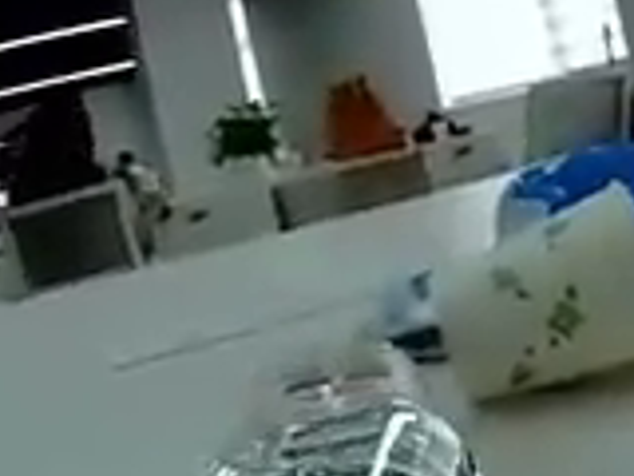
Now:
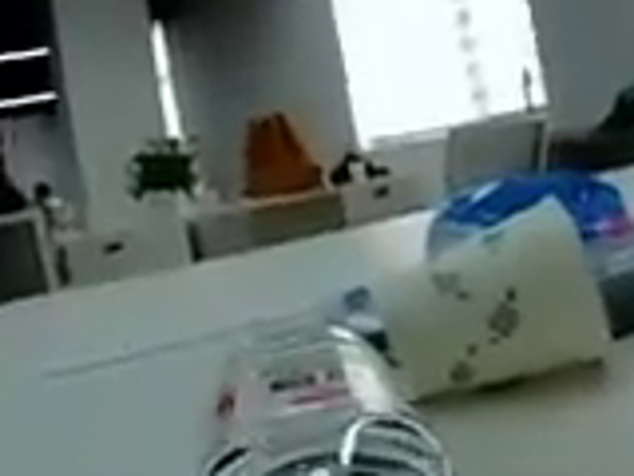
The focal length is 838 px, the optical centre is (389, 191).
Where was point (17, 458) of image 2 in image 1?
[69, 462]
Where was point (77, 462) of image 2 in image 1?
[128, 467]
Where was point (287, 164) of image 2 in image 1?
[369, 125]
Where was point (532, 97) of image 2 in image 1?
[613, 51]
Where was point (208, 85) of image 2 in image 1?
[287, 48]
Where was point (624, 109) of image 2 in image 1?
out of view
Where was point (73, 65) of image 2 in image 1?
[150, 33]
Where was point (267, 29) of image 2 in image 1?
out of view
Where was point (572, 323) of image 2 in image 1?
out of view
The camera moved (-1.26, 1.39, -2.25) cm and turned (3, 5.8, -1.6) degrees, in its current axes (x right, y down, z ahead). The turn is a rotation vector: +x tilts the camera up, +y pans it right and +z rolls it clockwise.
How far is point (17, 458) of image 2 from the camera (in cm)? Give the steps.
In image 1: (69, 462)
Lens distortion: too large to triangulate
Depth ≈ 36.2 cm
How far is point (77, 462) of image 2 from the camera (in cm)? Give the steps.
In image 1: (128, 467)
Lens distortion: too large to triangulate
Depth ≈ 35.0 cm
